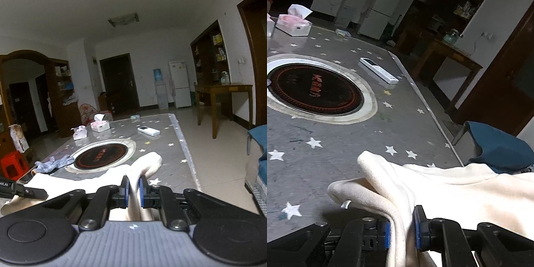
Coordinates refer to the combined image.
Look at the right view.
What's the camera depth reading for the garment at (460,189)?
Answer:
0.19 m.
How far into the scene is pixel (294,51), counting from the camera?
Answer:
0.56 m.
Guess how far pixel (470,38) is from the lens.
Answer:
2.65 m.
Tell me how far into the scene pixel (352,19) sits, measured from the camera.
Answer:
4.13 m.
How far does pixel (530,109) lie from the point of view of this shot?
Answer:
1.82 m.
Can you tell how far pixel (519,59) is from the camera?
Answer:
2.13 m.
